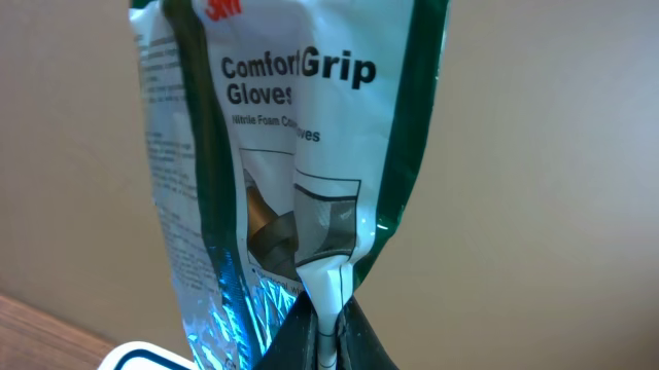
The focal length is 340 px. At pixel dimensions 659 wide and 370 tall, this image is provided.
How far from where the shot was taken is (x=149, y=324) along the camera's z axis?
34.4cm

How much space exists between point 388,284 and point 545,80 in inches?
10.50

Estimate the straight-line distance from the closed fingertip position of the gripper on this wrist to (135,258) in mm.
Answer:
301

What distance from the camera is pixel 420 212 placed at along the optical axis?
35.5cm

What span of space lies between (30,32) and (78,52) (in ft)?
0.12

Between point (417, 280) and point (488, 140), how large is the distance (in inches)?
6.68

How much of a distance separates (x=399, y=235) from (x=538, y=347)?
10.07 inches

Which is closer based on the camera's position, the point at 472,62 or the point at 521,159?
the point at 472,62

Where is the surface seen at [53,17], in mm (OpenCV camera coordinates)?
(-224, -136, 271)

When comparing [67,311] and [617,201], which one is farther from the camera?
[617,201]

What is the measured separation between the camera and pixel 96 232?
315 mm

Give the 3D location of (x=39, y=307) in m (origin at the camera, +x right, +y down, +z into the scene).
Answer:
(-0.282, 0.122, 0.325)

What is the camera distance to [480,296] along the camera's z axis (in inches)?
15.42

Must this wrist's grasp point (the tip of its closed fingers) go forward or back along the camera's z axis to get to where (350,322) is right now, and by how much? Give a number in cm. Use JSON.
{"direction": "back", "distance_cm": 2.3}

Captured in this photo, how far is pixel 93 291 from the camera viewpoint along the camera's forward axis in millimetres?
328

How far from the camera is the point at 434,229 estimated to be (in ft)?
1.19

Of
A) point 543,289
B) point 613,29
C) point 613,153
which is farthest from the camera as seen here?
point 543,289

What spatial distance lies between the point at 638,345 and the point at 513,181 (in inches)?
12.36

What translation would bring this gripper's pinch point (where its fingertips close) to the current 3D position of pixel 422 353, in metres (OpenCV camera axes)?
(0.116, 0.169, 0.305)

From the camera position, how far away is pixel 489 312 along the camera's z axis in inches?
15.73

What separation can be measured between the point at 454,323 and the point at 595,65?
1.035 feet

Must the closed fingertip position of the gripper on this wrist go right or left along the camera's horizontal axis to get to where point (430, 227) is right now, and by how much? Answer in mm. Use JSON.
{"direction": "right", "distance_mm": 113}

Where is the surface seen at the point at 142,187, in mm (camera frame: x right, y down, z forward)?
(-173, 4, 312)

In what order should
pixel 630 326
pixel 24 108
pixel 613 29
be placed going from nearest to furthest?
pixel 24 108
pixel 613 29
pixel 630 326

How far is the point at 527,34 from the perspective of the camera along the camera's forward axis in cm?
32.1

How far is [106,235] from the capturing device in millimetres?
318
